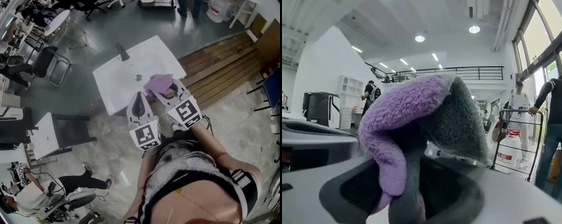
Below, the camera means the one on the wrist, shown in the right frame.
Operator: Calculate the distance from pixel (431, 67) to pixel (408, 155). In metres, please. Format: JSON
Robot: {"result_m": 6.64}
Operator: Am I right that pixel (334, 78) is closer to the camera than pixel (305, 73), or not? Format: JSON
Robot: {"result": false}
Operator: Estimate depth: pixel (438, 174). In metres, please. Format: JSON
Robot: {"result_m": 0.08}
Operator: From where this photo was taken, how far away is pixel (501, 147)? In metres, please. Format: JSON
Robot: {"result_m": 1.34}
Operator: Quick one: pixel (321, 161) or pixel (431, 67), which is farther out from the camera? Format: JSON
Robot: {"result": "pixel (431, 67)"}
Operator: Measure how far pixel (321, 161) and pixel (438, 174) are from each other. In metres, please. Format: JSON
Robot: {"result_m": 0.10}
